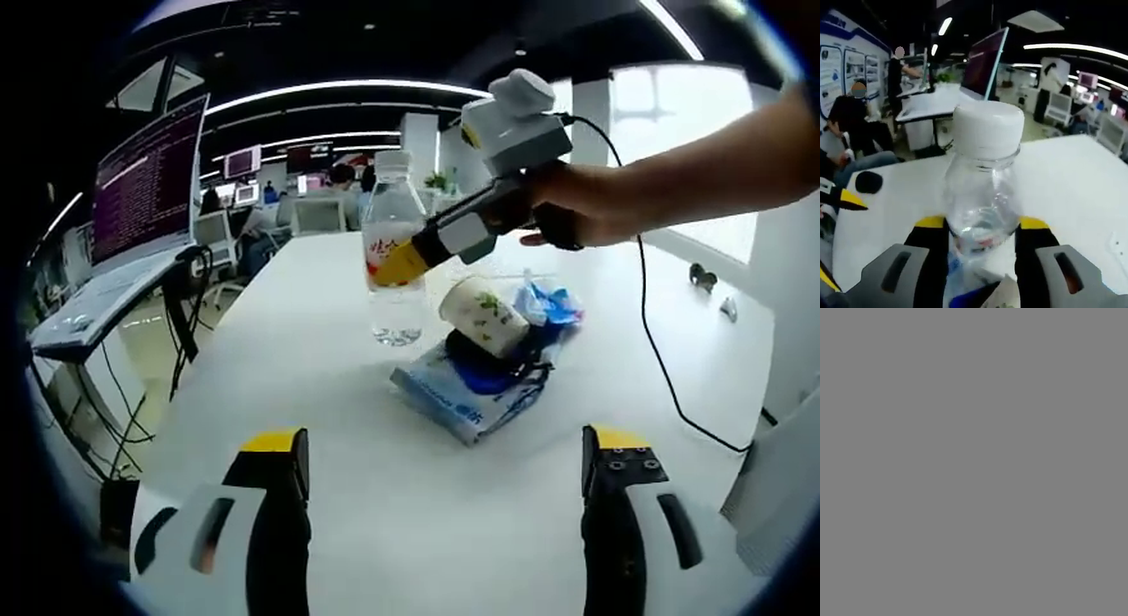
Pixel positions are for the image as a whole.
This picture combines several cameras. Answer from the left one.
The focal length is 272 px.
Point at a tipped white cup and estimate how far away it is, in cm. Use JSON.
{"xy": [479, 313], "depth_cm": 27.7}
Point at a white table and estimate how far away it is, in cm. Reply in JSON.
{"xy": [423, 513], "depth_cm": 15.3}
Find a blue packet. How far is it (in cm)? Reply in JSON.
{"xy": [464, 396], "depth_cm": 25.4}
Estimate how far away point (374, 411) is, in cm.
23.9
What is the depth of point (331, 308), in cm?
41.9
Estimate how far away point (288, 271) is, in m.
0.588
